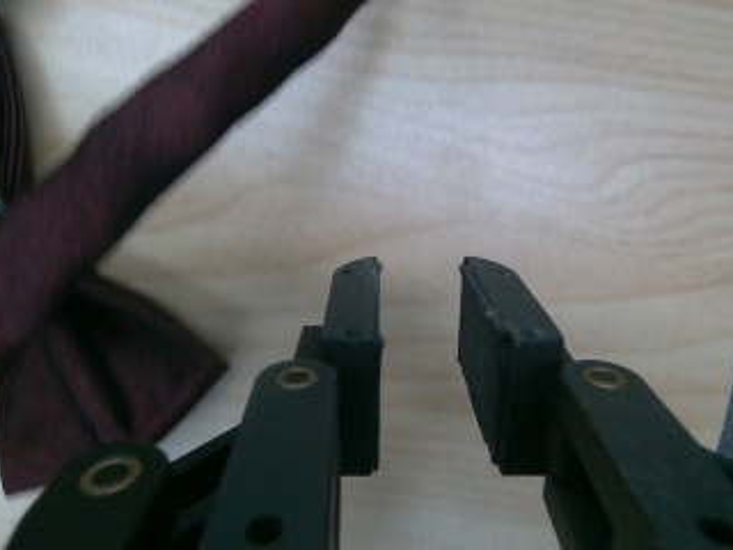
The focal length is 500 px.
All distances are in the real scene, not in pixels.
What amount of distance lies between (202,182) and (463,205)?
71 millimetres

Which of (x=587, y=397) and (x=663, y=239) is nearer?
(x=587, y=397)

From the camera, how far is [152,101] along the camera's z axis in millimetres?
129

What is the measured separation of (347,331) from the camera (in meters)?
0.077

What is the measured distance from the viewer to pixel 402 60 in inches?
5.28

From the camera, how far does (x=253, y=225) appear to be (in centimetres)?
13.7

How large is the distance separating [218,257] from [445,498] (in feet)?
0.310

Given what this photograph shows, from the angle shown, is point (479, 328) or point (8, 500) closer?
point (479, 328)

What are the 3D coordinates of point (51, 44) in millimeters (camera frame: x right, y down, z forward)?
(-83, -61, 132)

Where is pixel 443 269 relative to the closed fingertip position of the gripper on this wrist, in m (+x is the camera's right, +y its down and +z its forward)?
(0.009, -0.008, 0.027)

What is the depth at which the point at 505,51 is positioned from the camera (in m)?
0.134

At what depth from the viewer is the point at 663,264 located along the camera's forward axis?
13.9cm

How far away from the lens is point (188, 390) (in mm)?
125

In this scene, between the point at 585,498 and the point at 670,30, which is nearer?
the point at 585,498

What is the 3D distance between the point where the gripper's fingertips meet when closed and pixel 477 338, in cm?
2.4

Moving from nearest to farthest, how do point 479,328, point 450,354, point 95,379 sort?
point 479,328 → point 95,379 → point 450,354

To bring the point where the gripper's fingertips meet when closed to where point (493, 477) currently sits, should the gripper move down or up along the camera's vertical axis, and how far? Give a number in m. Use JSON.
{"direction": "down", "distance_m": 0.053}

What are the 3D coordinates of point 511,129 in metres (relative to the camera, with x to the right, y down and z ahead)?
(0.040, -0.040, 0.136)

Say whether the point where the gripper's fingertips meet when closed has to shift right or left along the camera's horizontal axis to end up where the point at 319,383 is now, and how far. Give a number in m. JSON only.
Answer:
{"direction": "left", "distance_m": 0.019}

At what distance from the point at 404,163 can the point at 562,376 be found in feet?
0.267

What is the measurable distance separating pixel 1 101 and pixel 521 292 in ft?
0.433

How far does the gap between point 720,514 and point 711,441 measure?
12.2 cm

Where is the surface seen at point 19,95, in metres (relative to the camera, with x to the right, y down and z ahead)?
(-0.089, -0.046, 0.130)

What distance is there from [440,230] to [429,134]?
26 millimetres

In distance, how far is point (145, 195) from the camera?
133 millimetres

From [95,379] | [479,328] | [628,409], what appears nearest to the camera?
[628,409]

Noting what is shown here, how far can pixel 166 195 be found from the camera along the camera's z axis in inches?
5.36
